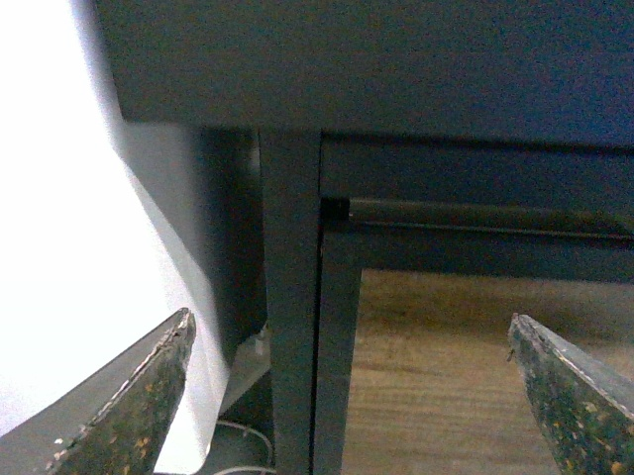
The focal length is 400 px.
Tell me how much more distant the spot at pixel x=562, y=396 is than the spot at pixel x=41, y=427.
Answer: ~0.8 in
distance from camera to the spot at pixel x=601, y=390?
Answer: ~2.8 in
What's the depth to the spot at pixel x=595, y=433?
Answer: ~2.9 in
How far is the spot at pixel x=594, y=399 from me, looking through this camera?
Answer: ~2.9 in
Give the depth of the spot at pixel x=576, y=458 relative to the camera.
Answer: ~3.1 in
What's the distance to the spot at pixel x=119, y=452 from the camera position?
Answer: ~2.7 in
